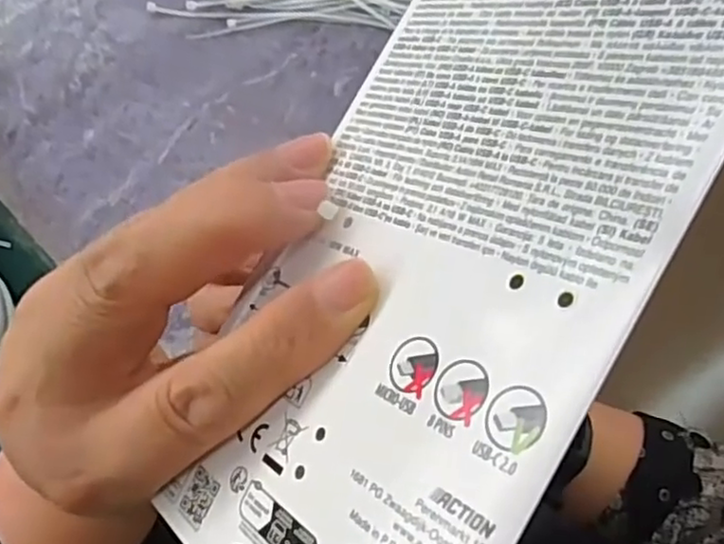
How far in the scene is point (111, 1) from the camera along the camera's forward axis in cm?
37.7

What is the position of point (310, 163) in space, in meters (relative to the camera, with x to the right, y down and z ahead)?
(-0.012, -0.027, 0.177)

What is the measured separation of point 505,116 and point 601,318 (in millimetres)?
54

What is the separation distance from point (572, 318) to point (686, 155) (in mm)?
33

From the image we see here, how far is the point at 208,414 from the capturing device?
0.14 meters

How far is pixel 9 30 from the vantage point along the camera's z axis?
376 millimetres

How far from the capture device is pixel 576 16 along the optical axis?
146 millimetres

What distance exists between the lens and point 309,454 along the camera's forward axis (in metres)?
0.14

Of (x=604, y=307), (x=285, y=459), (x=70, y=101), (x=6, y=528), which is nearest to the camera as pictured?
(x=604, y=307)

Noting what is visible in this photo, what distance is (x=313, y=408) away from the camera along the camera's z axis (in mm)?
144

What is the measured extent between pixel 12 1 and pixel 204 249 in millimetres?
299

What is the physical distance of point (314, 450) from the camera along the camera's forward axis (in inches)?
5.51

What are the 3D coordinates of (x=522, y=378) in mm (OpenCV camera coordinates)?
(28, 19, 115)

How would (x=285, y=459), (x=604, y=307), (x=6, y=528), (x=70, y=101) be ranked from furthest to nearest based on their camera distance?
(x=70, y=101), (x=6, y=528), (x=285, y=459), (x=604, y=307)

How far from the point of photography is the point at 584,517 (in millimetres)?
302

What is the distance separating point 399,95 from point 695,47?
72 millimetres

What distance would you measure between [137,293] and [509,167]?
0.08 meters

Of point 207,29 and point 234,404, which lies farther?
point 207,29

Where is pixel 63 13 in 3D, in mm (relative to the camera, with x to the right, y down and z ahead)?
(-153, -131, 377)

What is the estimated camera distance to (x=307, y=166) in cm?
17.6

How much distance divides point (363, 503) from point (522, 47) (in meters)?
0.10

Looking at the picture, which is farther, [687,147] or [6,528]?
[6,528]

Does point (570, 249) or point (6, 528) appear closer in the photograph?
point (570, 249)
